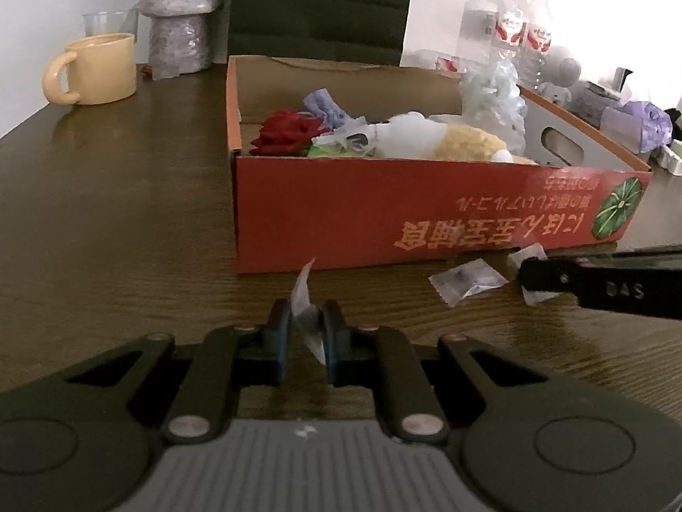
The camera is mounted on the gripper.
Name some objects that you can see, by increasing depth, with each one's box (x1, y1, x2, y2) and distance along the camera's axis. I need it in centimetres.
- red cardboard box: [226, 56, 651, 273], 18.7 cm
- red cloth flower: [251, 111, 328, 156], 30.0 cm
- clear plastic bag: [460, 59, 527, 156], 30.3 cm
- yellow mug: [42, 33, 137, 105], 41.8 cm
- clear glass cup: [83, 9, 139, 41], 47.3 cm

